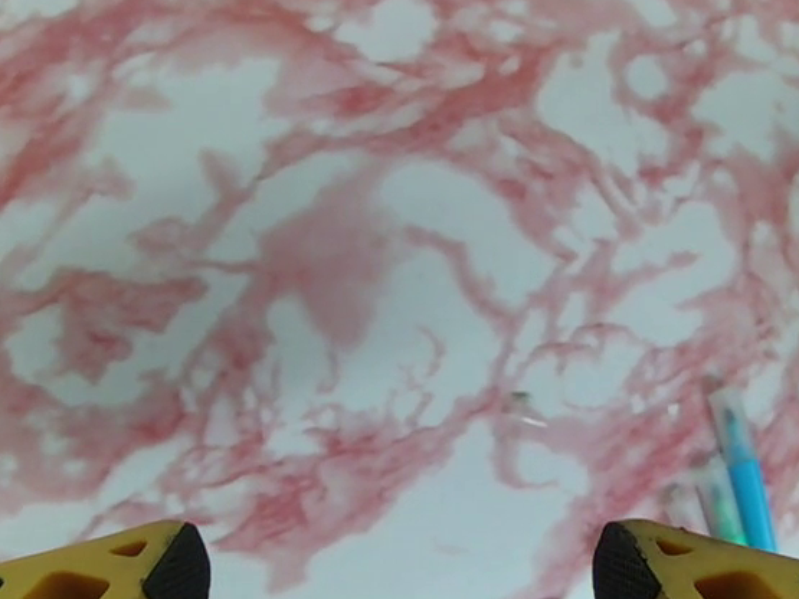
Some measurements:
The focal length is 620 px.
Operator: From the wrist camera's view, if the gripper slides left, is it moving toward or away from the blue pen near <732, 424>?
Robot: away from
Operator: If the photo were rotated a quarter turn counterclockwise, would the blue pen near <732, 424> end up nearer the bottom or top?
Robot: top
